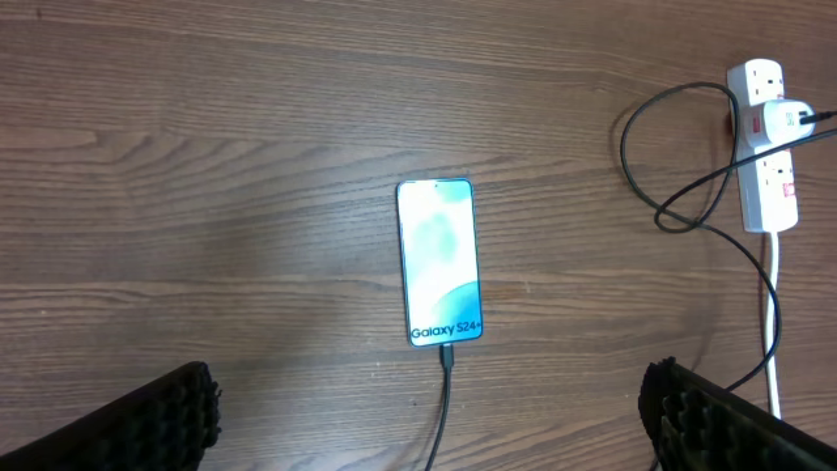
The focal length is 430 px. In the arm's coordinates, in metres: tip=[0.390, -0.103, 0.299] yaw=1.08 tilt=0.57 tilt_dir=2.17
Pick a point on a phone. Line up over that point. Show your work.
Phone: at (442, 300)
Going straight down, the gripper lands at: (323, 285)
Gap right in the picture ≈ 0.113 m
Gap up in the picture ≈ -0.014 m
Picture right, in the arm's axes = (cos(yaw), sin(yaw)) = (cos(1.08), sin(1.08)) = (0.471, 0.882)
Picture up, in the arm's axes = (-sin(yaw), cos(yaw)) = (-0.882, 0.471)
Move = gap right × picture right + gap up × picture up = 0.113 × (0.471, 0.882) + (-0.014) × (-0.882, 0.471) = (0.066, 0.093) m
New position = tip + move = (0.390, -0.103) + (0.066, 0.093) = (0.456, -0.010) m
Distance to move = √(0.066² + 0.093²) = 0.114 m
Lined up to begin with (within 0.02 m)? 0.114 ≥ 0.02, so no
